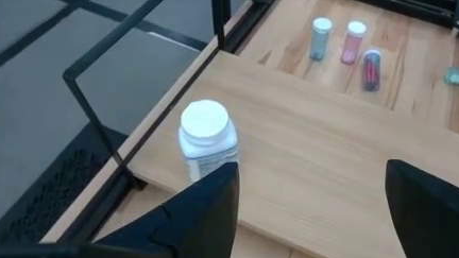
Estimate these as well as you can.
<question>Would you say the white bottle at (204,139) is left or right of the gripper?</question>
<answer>Left.</answer>
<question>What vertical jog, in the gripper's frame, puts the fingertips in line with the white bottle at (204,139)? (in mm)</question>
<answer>Down 57 millimetres.</answer>
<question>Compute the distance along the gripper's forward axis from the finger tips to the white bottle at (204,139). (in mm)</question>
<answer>160 millimetres.</answer>
